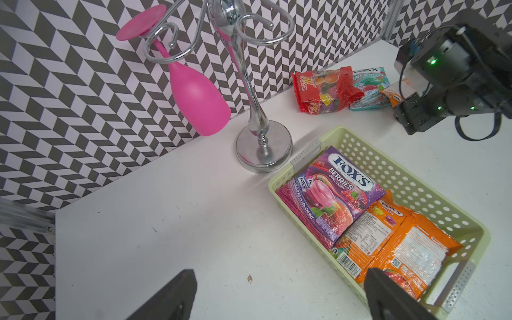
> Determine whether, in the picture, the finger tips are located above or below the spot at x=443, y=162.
The finger tips appear below the spot at x=443, y=162 in the picture.
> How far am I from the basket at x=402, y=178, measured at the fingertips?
0.339 meters from the fingertips.
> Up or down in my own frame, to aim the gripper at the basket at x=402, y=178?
You'd move down.
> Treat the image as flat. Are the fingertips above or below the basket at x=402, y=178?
The fingertips appear below the basket at x=402, y=178 in the image.
